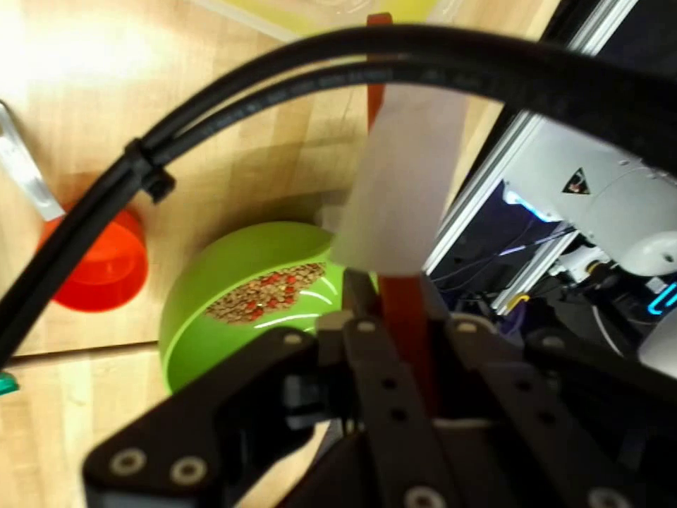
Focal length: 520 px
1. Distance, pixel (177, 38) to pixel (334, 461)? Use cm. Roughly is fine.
About 29 cm
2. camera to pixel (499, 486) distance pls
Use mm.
About 85 mm
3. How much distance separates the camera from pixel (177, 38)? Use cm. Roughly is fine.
About 30 cm
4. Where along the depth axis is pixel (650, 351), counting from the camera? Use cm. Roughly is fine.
About 61 cm
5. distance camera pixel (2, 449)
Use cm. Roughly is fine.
About 48 cm
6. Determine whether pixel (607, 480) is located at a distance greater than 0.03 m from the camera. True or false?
True
